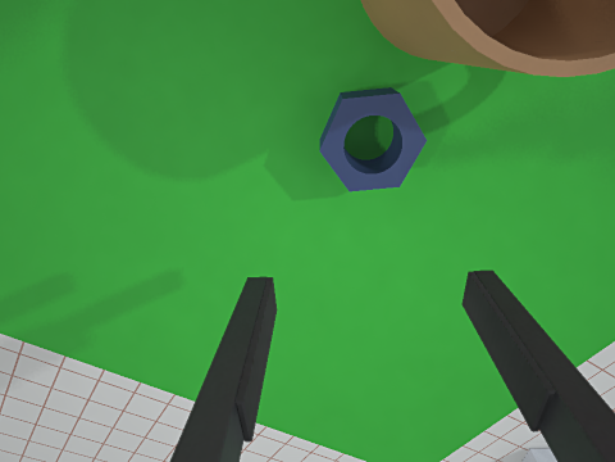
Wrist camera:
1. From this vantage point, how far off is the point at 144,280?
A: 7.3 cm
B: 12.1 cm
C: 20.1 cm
C
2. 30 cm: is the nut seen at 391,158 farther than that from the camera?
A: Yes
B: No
B
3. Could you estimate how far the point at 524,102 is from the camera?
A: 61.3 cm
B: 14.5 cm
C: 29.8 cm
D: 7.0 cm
B
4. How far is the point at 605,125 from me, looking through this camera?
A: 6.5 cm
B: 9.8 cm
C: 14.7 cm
C
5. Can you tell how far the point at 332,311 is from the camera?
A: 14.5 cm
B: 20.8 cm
B
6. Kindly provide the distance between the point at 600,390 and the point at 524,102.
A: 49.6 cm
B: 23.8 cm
B
